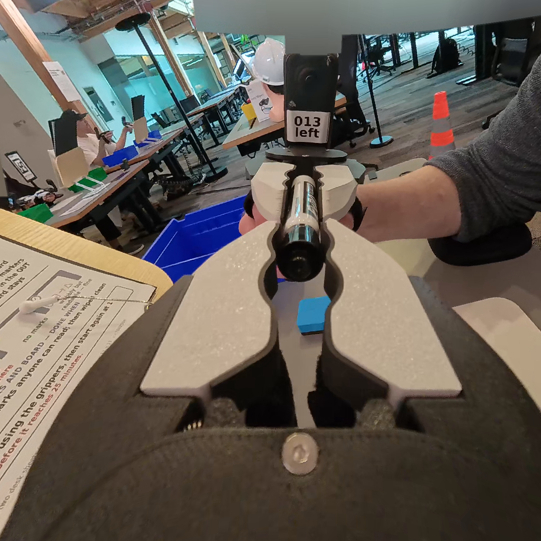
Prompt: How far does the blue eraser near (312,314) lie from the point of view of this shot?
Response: Approximately 0.417 m.

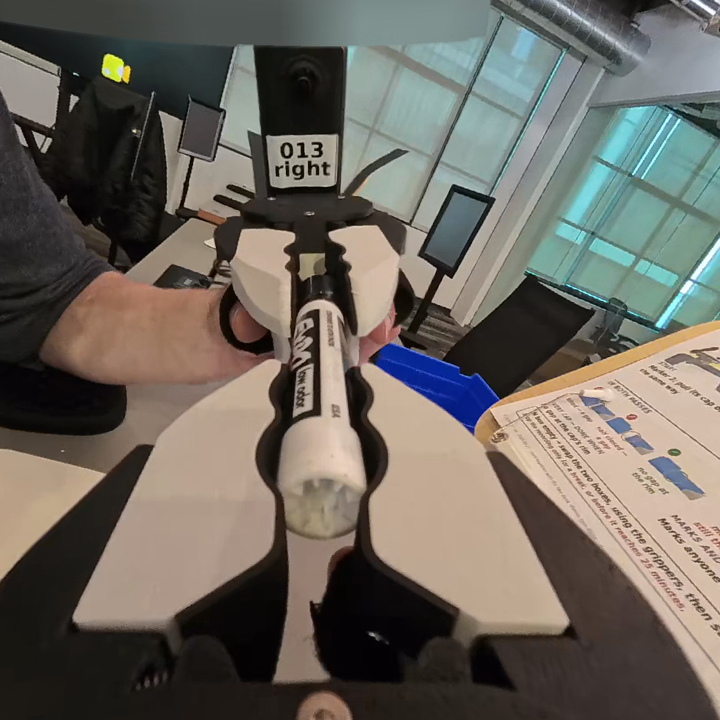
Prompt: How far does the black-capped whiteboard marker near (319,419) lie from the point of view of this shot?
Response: Approximately 0.095 m.

